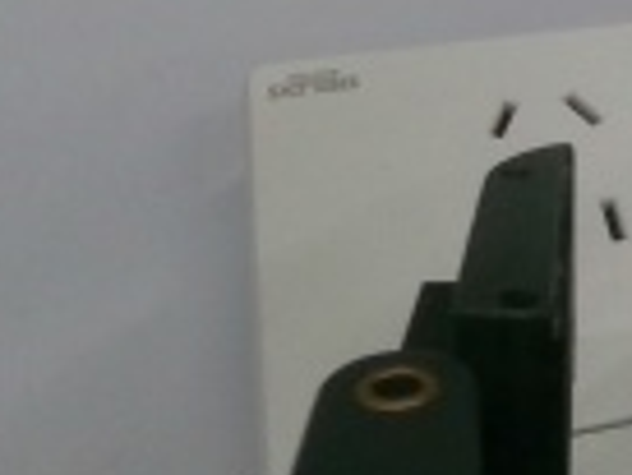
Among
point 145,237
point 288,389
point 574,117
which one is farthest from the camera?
point 145,237

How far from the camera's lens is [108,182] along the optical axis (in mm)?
200

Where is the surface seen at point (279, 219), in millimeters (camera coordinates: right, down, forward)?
(-5, -3, 160)

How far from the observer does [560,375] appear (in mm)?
78

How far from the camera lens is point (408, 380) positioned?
0.075 m

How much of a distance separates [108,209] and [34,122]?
0.028 m

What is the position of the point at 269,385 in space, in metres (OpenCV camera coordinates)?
(-0.005, 0.020, 0.145)

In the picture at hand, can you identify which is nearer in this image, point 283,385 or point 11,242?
point 283,385

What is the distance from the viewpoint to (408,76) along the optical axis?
0.569 ft

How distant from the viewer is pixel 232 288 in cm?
18.3

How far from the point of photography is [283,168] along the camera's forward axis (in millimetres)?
165

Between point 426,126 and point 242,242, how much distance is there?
42 millimetres

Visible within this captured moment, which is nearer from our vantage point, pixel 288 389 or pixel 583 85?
pixel 288 389

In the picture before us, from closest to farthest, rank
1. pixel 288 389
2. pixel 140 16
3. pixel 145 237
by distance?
1. pixel 288 389
2. pixel 145 237
3. pixel 140 16

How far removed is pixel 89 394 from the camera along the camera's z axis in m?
0.176

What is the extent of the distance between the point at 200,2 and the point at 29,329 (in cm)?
8.1

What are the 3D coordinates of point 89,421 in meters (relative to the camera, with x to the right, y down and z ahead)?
(-0.034, 0.029, 0.173)

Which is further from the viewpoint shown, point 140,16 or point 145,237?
point 140,16

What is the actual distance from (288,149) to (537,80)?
1.71 inches

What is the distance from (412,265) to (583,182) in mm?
31

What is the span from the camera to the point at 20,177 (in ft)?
0.669

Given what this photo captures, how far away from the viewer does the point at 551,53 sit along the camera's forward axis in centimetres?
17.2

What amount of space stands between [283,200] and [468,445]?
3.84 inches
